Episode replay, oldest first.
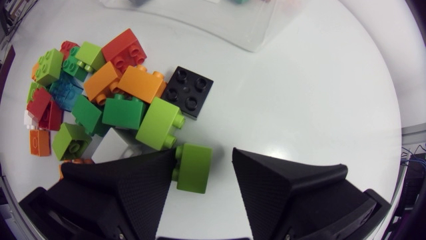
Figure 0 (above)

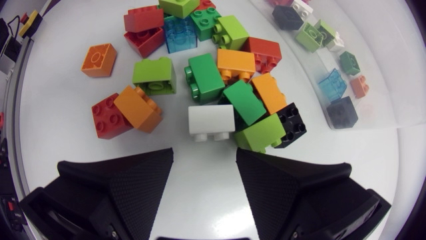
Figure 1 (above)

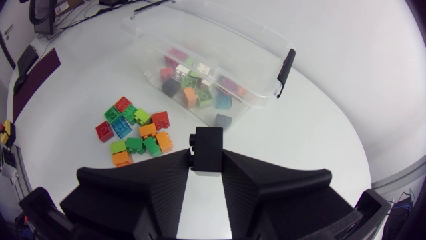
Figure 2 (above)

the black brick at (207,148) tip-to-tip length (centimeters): 3.0
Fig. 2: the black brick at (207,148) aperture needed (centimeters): 2.0
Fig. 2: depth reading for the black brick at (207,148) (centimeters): 9.7
